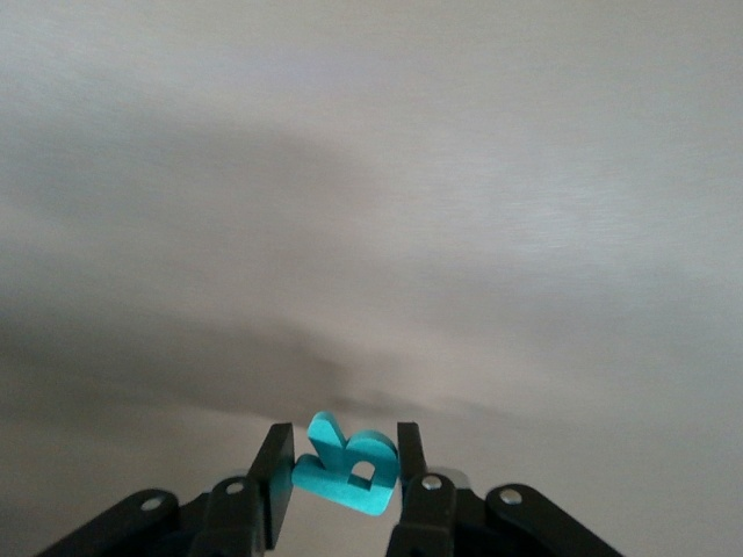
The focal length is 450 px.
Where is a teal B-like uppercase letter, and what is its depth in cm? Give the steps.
Position in the image: (344, 470)
Opposite edges: (334, 501), (361, 431)
Apparent size = √((361 − 334)² + (501 − 431)²) = 75 px
Real size ≈ 2.4 cm
Distance = focal length × real size ÷ apparent size = 450 × 2.4 ÷ 75 = 14.4 cm
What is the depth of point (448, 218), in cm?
18.4
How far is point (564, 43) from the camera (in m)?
0.17
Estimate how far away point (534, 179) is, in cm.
18.3
